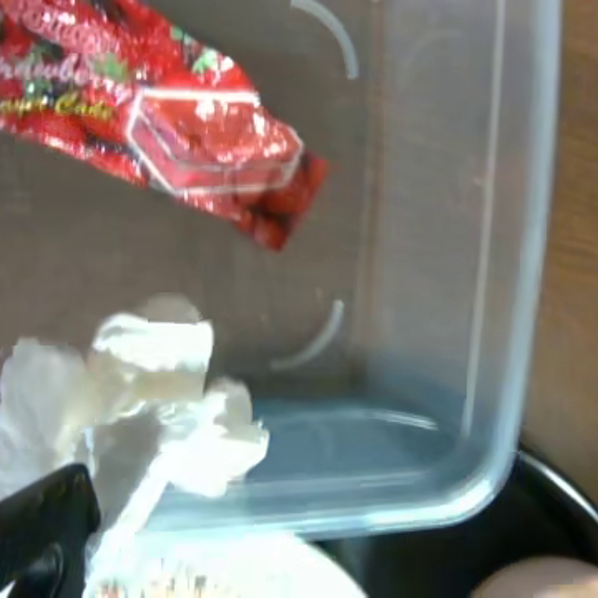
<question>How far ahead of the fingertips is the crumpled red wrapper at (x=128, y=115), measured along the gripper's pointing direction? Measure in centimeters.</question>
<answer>11.3 cm</answer>
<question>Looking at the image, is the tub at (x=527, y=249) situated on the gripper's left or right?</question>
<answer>right</answer>
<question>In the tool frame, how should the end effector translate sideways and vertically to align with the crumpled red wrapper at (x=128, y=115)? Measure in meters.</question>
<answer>left by 0.075 m, then up by 0.049 m</answer>
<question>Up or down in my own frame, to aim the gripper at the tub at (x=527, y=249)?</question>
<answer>up</answer>
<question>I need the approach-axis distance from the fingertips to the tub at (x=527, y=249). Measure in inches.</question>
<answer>2.1 in</answer>
